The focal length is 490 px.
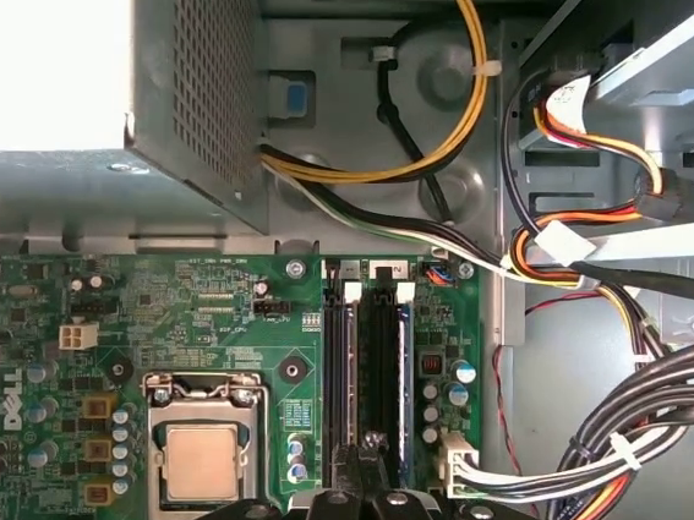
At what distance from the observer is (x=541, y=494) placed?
0.527ft

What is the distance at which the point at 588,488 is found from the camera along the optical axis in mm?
155

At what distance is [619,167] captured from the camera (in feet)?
0.719

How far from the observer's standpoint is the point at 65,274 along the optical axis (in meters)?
0.202

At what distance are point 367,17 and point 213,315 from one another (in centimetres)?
15.0

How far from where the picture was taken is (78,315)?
0.200m

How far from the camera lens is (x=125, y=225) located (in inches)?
6.81

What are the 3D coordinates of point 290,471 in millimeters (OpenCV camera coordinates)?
(-24, 90, 202)

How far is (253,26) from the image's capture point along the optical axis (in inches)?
7.06

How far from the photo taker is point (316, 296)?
20.7 centimetres

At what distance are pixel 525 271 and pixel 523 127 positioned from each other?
63 millimetres

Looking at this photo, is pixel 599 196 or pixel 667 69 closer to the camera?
pixel 667 69

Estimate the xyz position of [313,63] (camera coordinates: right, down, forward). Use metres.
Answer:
(-0.015, -0.089, 0.221)

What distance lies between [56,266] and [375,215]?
13.8 centimetres

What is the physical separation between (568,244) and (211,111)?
102 mm

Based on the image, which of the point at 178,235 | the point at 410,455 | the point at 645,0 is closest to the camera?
the point at 645,0

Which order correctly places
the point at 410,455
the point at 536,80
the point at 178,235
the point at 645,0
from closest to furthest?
1. the point at 645,0
2. the point at 536,80
3. the point at 410,455
4. the point at 178,235

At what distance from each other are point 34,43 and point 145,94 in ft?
0.050

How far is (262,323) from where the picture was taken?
0.675 feet

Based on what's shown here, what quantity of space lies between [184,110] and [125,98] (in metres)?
0.026

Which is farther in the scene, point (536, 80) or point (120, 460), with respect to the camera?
point (120, 460)

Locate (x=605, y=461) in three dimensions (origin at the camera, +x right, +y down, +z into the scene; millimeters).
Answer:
(83, 65, 155)

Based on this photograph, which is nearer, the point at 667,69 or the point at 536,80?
the point at 667,69
